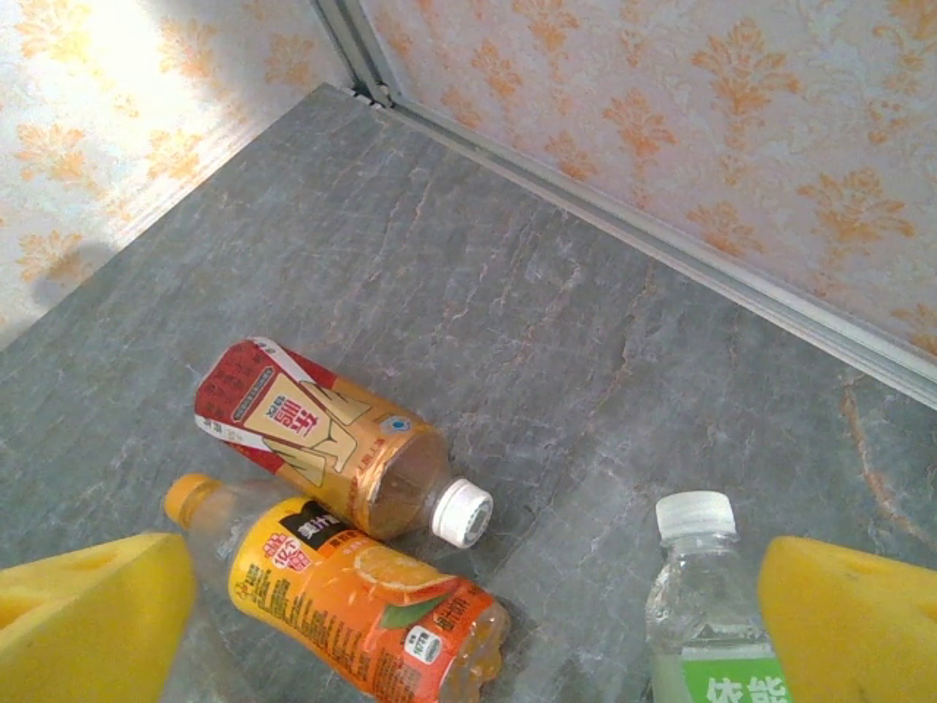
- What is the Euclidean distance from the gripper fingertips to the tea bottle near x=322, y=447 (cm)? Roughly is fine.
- Looks like 21 centimeters.
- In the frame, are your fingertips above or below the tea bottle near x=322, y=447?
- In the frame, the fingertips are below the tea bottle near x=322, y=447.
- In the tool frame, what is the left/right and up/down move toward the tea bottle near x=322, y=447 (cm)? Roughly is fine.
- To line the gripper up with the tea bottle near x=322, y=447 in its own frame, it should move 8 centimeters left and 10 centimeters down.
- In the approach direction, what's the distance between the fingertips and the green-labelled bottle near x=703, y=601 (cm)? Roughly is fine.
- Still 9 centimeters.
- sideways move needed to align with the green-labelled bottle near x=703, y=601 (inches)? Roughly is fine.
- 4 inches right to line up with the green-labelled bottle near x=703, y=601.
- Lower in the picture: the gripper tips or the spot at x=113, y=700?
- The spot at x=113, y=700 is lower in the picture.
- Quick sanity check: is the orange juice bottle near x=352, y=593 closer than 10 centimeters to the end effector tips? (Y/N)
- N
